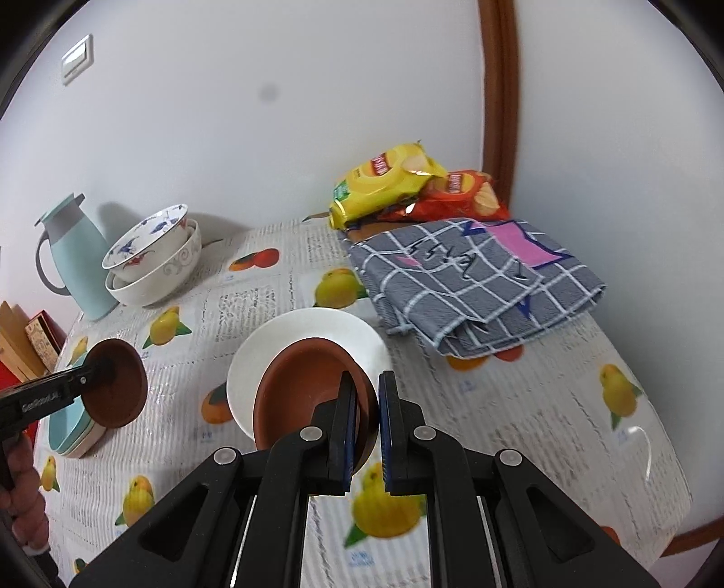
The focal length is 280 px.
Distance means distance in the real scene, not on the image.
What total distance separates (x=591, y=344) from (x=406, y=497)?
25.0cm

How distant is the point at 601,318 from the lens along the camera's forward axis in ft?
1.155

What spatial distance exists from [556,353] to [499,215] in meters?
0.214

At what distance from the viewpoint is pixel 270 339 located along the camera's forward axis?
0.223 meters

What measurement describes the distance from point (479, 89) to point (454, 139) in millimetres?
134

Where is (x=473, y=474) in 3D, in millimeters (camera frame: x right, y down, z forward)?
(28, 44, 61)

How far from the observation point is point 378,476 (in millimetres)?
185

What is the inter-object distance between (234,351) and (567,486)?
348mm

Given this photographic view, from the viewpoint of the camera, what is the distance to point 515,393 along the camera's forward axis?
21.8 cm

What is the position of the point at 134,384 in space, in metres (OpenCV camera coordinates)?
(-0.170, 0.056, 0.146)

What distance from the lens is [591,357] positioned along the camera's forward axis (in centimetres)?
22.5

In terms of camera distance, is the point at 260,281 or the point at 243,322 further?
the point at 260,281

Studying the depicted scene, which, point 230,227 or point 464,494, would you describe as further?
point 230,227

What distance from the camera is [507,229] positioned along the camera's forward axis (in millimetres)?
327

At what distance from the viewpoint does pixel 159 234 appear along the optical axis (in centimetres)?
40.5

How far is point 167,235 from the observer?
31.1cm

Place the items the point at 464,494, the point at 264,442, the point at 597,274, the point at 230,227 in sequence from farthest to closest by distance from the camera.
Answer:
the point at 230,227 → the point at 597,274 → the point at 264,442 → the point at 464,494
